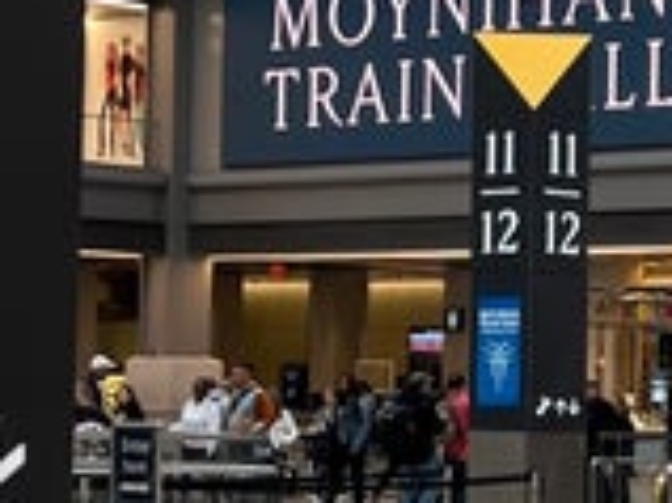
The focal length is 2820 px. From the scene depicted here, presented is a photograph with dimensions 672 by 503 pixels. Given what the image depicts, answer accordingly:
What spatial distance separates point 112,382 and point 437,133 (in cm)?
816

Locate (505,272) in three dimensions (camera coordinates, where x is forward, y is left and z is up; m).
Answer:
(20.47, -1.22, -0.15)

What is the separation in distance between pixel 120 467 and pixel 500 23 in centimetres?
1988

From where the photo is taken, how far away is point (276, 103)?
1617 inches

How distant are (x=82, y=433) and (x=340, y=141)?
16.5 metres

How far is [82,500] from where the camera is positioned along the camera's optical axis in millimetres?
18995

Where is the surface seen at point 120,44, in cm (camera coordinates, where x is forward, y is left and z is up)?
(4297, 319, 309)

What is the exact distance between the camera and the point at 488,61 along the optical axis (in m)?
20.7

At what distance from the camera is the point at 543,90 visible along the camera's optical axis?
67.4ft

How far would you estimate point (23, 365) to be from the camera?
4946 mm

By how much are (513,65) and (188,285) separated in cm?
2241

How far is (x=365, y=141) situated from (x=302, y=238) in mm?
1990

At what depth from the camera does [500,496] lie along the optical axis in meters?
20.3

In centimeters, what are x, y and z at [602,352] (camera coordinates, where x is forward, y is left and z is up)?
(3897, -367, -140)

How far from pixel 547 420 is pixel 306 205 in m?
20.5

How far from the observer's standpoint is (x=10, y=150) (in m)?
4.90

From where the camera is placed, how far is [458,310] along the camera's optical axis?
4000 centimetres

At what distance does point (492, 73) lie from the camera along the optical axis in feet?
67.7
